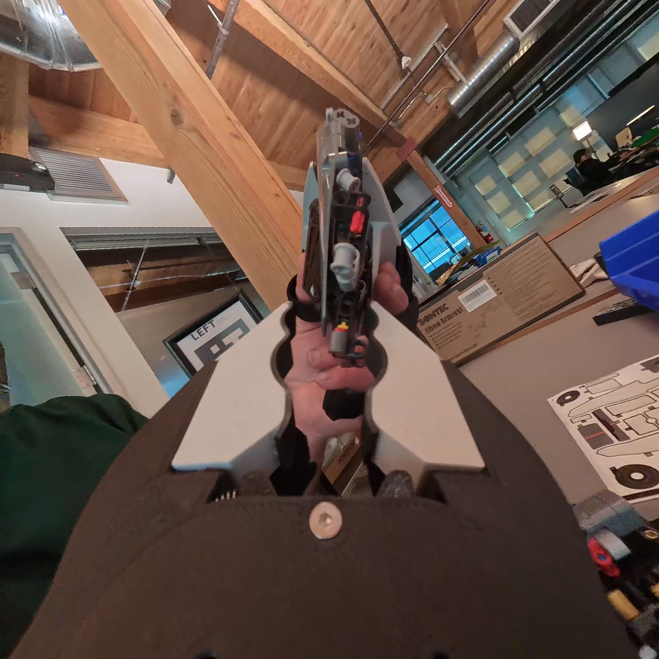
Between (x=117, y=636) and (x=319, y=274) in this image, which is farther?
(x=319, y=274)

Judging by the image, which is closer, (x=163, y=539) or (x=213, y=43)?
(x=163, y=539)

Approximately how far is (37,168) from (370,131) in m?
4.159

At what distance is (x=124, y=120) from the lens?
225.7 centimetres

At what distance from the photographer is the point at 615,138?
185.38 inches

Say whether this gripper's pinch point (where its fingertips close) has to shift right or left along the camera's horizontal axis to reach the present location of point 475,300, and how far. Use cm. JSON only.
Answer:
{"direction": "right", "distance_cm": 29.9}

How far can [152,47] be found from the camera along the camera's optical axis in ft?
2.243

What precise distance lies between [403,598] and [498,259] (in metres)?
0.622

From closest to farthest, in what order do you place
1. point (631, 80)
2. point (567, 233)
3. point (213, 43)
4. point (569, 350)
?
1. point (569, 350)
2. point (567, 233)
3. point (213, 43)
4. point (631, 80)

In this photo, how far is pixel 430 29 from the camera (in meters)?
3.332

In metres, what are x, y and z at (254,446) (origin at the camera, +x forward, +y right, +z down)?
(0.066, -0.018, 0.028)

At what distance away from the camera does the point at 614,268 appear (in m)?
0.375

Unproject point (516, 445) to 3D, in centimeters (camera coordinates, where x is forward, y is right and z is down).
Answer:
(6.7, 4.5, 2.8)

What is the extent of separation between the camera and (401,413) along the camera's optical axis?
0.074 meters

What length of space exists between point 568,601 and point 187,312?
221.5cm

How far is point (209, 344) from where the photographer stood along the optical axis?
0.737 m

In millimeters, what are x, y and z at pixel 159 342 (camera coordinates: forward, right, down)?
(1776, -1090, 83)

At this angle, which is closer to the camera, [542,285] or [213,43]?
[542,285]

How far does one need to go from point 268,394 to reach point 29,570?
0.334 metres

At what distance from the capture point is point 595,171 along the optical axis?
4202mm

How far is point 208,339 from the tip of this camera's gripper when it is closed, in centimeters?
67.1

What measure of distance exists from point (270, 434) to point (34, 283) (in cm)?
209.5

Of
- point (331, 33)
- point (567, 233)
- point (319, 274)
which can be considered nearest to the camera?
point (319, 274)

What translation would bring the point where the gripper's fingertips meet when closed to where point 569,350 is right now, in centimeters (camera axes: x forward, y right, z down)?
(23.7, 33.7, 4.4)

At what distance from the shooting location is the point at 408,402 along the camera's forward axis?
7.7cm

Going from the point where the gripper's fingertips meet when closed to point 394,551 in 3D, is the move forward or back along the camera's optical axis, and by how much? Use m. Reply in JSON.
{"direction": "back", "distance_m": 0.107}

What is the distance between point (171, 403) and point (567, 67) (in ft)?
25.142
